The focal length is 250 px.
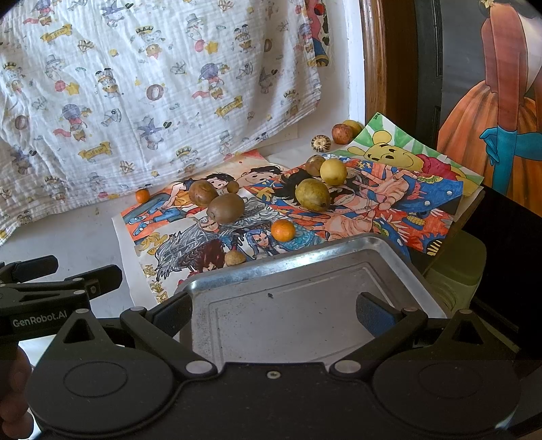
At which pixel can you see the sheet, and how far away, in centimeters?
[136, 85], 37.8 centimeters

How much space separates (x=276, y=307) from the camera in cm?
29.1

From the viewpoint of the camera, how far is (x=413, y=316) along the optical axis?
0.079 meters

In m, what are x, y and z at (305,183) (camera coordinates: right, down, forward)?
(0.053, -0.085, 0.420)

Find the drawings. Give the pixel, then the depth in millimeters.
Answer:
(390,203), 432 millimeters

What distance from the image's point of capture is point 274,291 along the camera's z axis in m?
0.308

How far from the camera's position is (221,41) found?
16.21 inches

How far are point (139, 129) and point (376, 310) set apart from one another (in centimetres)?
51.7

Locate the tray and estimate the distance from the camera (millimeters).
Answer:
(305,267), 332 millimeters

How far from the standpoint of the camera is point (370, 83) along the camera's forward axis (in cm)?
61.7

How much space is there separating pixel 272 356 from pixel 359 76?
0.774 m

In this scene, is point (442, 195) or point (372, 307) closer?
point (372, 307)

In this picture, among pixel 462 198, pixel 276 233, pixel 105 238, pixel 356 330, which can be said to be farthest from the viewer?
pixel 105 238

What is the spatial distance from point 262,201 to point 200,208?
0.126 m

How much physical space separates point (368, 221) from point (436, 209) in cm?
13.6

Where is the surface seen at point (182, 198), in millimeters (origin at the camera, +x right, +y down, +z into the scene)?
(-196, -77, 522)

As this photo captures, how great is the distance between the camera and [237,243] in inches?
15.01

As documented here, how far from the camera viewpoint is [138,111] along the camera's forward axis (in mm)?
409

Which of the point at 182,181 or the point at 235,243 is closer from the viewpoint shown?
the point at 235,243

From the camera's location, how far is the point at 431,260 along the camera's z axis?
12.25 inches
